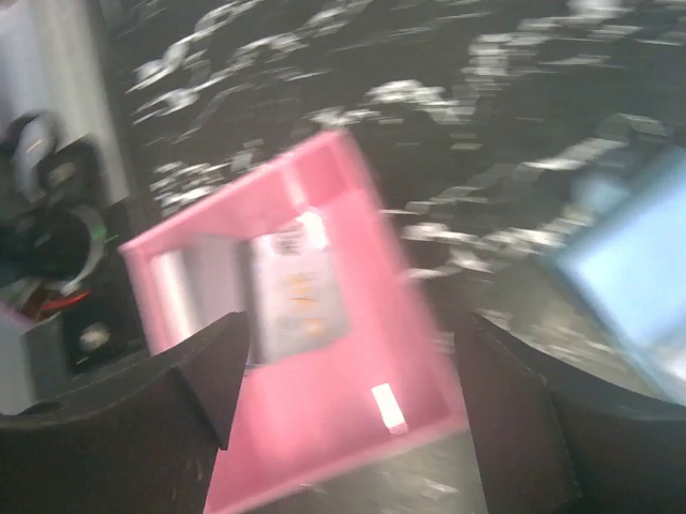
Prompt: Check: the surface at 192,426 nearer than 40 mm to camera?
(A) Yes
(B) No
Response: B

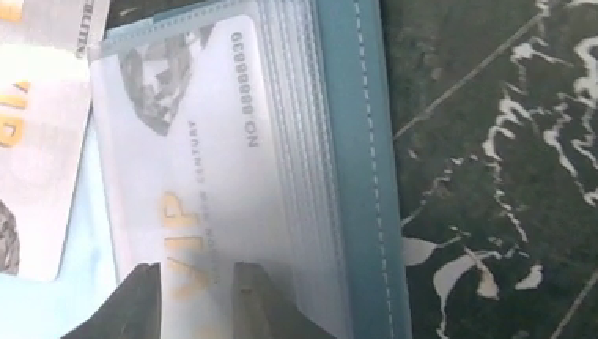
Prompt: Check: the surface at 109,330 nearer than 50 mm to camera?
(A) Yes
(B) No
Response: B

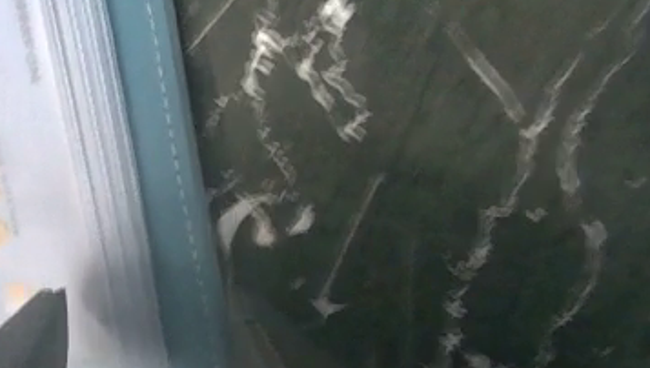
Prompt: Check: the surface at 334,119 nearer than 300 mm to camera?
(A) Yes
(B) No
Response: A

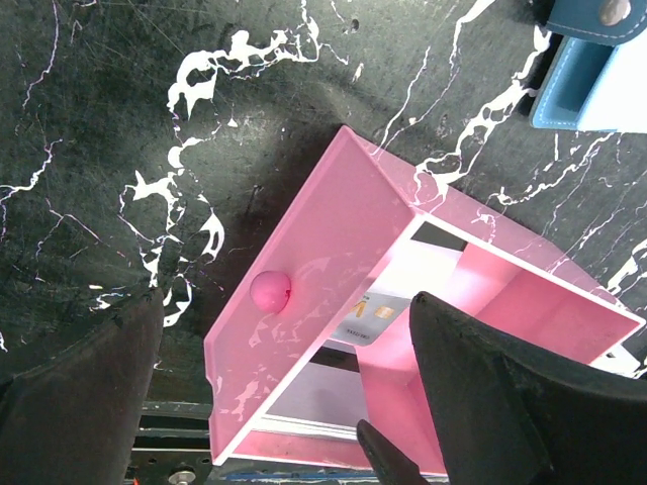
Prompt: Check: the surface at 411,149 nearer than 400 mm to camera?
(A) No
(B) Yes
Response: B

